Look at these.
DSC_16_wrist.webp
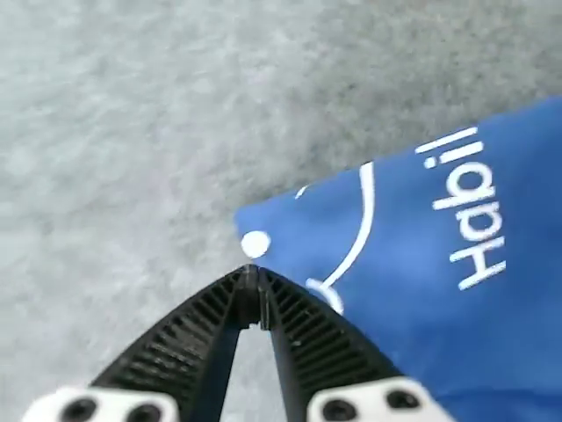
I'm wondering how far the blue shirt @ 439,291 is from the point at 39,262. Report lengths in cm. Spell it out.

Eighteen centimetres.

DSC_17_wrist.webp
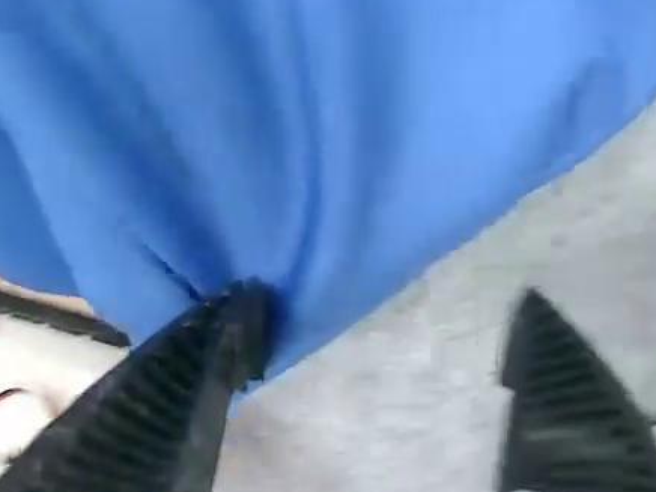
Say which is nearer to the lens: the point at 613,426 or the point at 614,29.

The point at 613,426.

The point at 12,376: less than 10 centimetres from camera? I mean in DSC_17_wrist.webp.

No.

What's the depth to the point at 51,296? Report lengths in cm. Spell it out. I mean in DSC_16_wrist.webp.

Nineteen centimetres.

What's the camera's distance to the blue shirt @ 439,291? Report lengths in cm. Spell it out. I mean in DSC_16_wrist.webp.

Sixteen centimetres.

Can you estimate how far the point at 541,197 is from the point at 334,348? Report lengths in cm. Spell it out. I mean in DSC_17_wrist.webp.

Nine centimetres.

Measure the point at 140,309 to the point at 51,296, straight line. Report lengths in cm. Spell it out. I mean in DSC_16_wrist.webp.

Four centimetres.

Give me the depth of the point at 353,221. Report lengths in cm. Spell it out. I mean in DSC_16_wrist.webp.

Sixteen centimetres.

